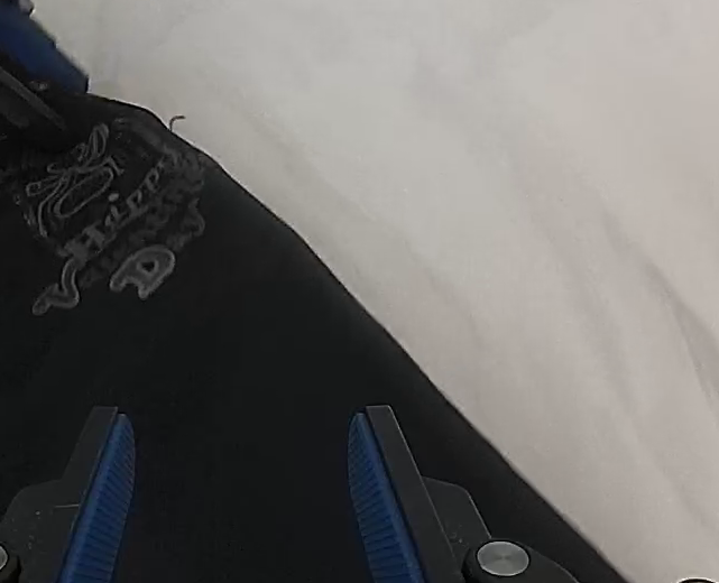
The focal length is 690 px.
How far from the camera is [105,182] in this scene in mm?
252

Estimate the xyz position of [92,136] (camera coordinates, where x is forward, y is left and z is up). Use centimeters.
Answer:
(26.3, 10.8, 6.4)

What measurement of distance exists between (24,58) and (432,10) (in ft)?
0.597

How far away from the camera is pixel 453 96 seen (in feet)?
0.885

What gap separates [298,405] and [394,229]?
2.82 inches

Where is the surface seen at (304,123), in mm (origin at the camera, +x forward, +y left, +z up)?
(265, 21, 66)

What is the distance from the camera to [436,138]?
0.259m

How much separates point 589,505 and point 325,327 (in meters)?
0.100

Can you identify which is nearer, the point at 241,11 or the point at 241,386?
the point at 241,386

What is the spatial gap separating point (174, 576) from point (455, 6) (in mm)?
260

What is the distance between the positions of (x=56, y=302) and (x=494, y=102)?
0.603 ft

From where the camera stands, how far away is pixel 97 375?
0.705 ft

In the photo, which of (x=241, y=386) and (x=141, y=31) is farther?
(x=141, y=31)

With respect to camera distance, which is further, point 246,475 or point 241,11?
point 241,11

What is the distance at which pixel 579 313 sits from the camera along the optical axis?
0.730ft

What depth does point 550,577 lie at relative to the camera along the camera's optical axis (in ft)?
0.265

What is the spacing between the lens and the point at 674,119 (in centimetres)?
26.0

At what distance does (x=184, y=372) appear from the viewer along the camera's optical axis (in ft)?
0.702

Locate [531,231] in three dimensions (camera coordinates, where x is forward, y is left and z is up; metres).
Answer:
(0.238, -0.061, 0.020)

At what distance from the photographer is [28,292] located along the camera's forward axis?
0.755 feet

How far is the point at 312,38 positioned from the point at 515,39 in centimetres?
9.0
